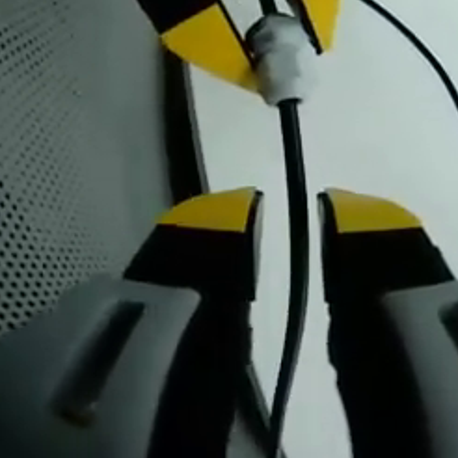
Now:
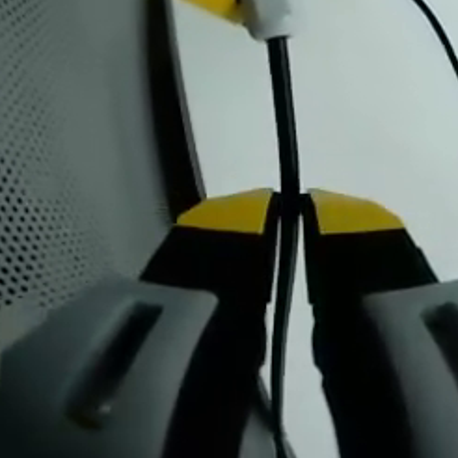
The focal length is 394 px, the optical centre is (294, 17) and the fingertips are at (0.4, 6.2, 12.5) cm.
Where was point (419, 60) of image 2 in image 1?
[424, 106]
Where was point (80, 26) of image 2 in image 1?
[100, 71]
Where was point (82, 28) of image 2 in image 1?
[102, 72]
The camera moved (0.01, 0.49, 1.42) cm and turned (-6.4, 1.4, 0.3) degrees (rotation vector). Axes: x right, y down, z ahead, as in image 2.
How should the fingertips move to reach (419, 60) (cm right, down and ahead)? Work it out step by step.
Same point in image 1: (424, 106)
Lens distortion: small
With the camera's turn undone = (424, 106) rotated by (6.4, -1.4, -0.3) degrees = (411, 60)
Shift in x = 411 - 419 = -8 px, too small to triangulate
Estimated depth ≈ 36.2 cm
Right of the camera ≈ 12.0 cm
Down from the camera ≈ 4.1 cm
From the fingertips = (right, down, depth) - fingertips = (12.0, 4.1, 36.2) - (0.4, 6.2, 12.5) = (11.6, -2.1, 23.7) cm
Would closing now pinch that exact spot? no
